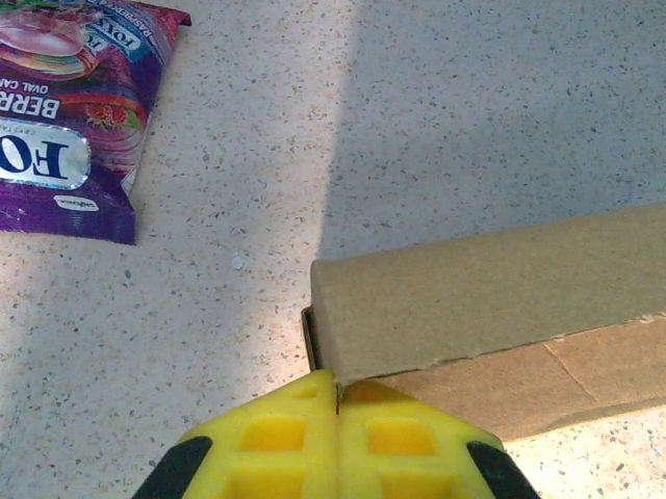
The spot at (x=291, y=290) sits 24 centimeters from the camera.
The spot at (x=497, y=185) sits 26 centimeters from the camera.
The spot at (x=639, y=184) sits 27 centimeters from the camera.
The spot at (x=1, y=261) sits 24 centimeters from the camera.
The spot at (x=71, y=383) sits 22 centimeters from the camera.
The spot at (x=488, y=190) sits 26 centimeters from the camera.
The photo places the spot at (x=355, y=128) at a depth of 27 centimeters.
